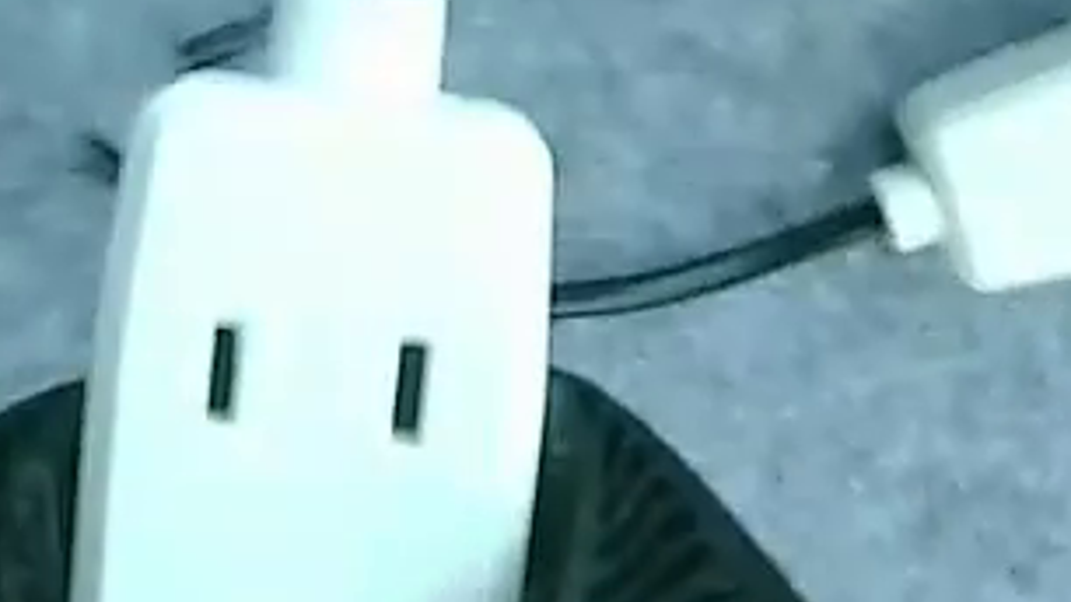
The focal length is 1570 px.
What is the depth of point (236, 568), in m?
0.115
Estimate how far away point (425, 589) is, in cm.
11.5
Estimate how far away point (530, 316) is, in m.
0.116
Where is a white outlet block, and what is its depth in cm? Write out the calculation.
Position in the image: (316, 355)
Endpoints: (90, 379), (542, 435)
Span in the image = sqrt((542 - 90)**2 + (435 - 379)**2) = 455 px
Actual span ~ 3.3 cm
Depth = focal length * actual span / span in the image = 1570 * 3.3 / 455 = 11.4 cm
